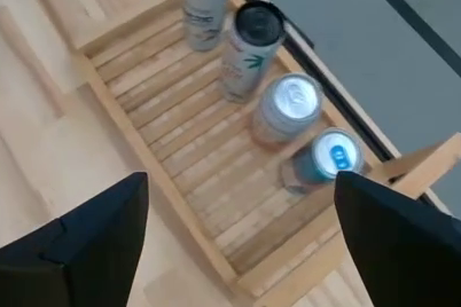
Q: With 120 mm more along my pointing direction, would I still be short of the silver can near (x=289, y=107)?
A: yes
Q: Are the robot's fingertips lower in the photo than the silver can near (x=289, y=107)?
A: yes
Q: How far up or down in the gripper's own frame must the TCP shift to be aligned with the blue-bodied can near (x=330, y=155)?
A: 103 mm down
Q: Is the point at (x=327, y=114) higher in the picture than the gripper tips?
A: yes
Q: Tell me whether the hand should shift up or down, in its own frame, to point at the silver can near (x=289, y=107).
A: down
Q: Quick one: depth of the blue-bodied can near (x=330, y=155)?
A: 366 mm
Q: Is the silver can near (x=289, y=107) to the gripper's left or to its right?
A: right
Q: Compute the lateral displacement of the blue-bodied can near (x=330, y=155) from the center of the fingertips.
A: 106 mm right
